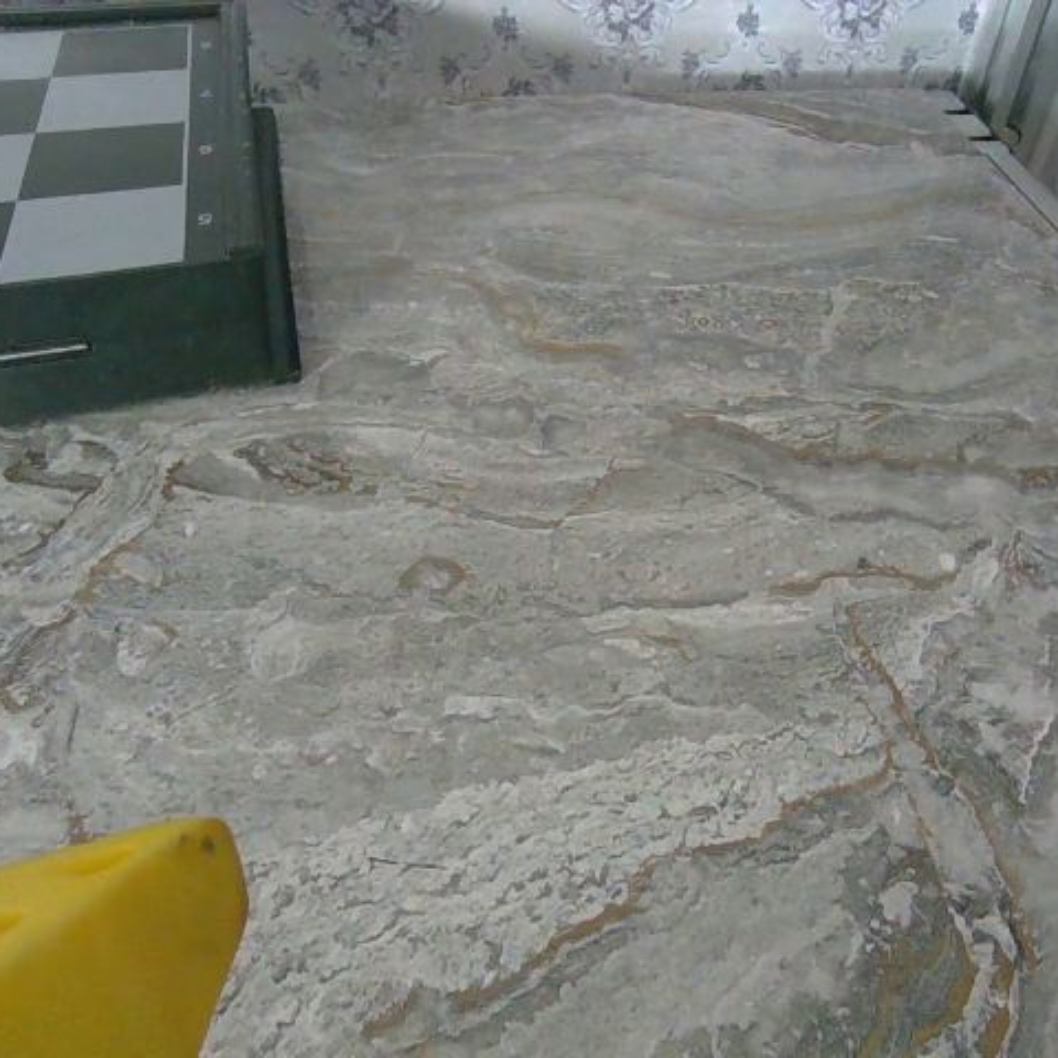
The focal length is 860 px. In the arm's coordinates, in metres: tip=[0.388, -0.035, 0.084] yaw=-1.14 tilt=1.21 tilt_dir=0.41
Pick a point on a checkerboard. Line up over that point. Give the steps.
Checkerboard: at (80, 122)
Where the gripper would land: (650, 1024)
Offset right in the image ≈ -0.170 m
Offset up in the image ≈ 0.224 m
Image right, in the arm's axes = (cos(yaw), sin(yaw)) = (cos(-1.14), sin(-1.14)) = (0.418, -0.909)
Image up, in the arm's axes = (-sin(yaw), cos(yaw)) = (0.909, 0.418)
Move = offset right * image right + offset up * image up = -0.170 * (0.418, -0.909) + 0.224 * (0.909, 0.418) = (0.133, 0.248) m
Goal = tip + move = (0.388, -0.035) + (0.133, 0.248) = (0.521, 0.213) m
Length of the move = sqrt(0.133^2 + 0.248^2) = 0.281 m
Lined up before moving (within 0.02 m)? 0.281 >= 0.02, so no
